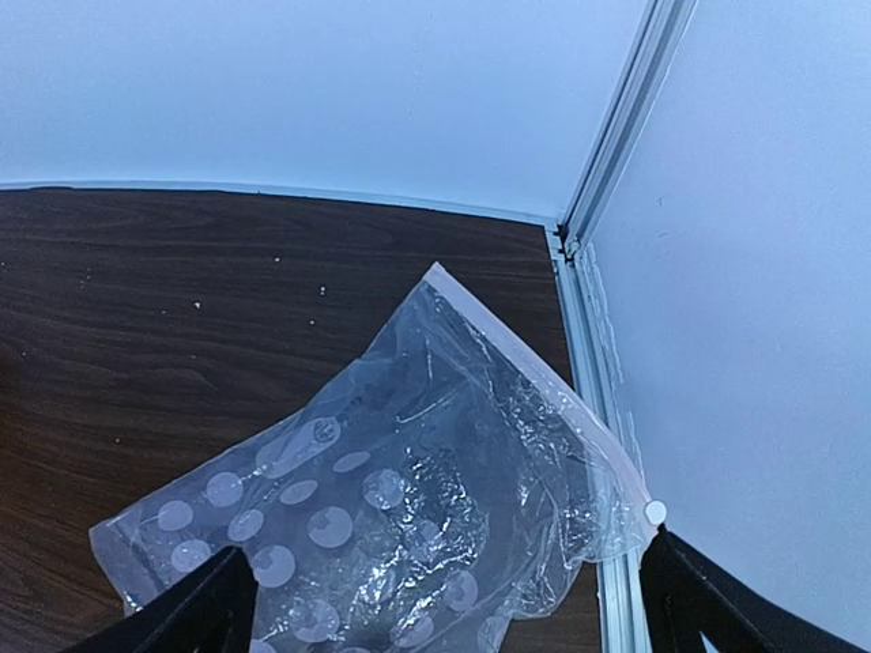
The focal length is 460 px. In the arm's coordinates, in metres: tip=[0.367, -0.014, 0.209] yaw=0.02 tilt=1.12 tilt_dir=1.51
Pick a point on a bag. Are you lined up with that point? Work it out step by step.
Bag: at (430, 504)
Where the gripper would land if lowered straight down: (402, 617)
Gap right in the image ≈ 0.016 m
Gap up in the image ≈ 0.074 m
Image right, in the arm's axes = (cos(yaw), sin(yaw)) = (cos(0.02), sin(0.02)) = (1.000, 0.020)
Image up, in the arm's axes = (-sin(yaw), cos(yaw)) = (-0.020, 1.000)
Move = gap right × image right + gap up × image up = 0.016 × (1.000, 0.020) + 0.074 × (-0.020, 1.000) = (0.015, 0.074) m
New position = tip + move = (0.367, -0.014) + (0.015, 0.074) = (0.382, 0.060) m
Distance to move = √(0.015² + 0.074²) = 0.076 m
Lined up (within 0.02 m)? 0.076 ≥ 0.02, so no
